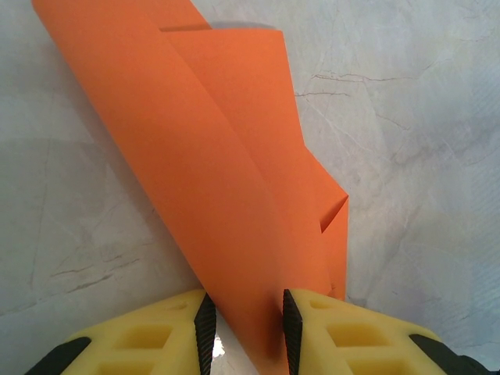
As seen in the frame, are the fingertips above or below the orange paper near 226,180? below
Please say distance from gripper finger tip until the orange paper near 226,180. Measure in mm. 40mm
